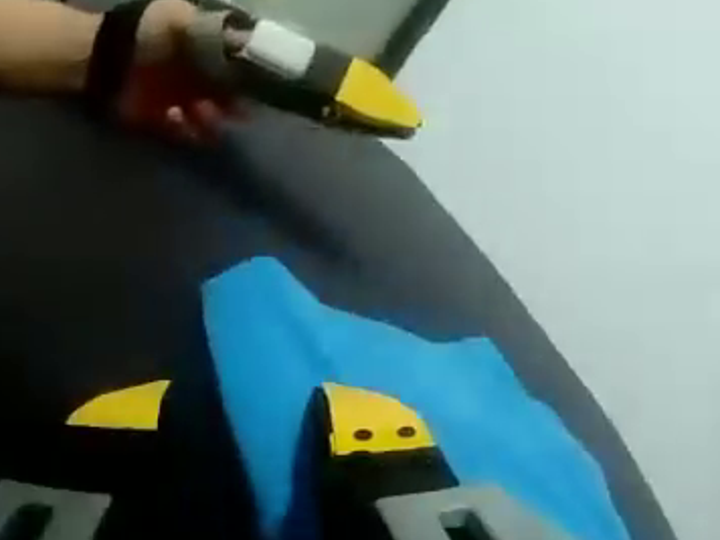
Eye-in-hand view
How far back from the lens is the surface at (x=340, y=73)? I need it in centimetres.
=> 19.5cm
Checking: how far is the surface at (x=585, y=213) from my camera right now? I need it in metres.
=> 0.623m
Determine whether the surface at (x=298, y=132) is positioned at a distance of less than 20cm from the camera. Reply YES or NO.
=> NO
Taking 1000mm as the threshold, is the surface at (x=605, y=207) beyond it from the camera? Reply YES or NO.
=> NO
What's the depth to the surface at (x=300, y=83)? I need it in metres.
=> 0.191m
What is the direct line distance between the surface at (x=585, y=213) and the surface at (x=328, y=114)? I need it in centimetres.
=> 56.7cm
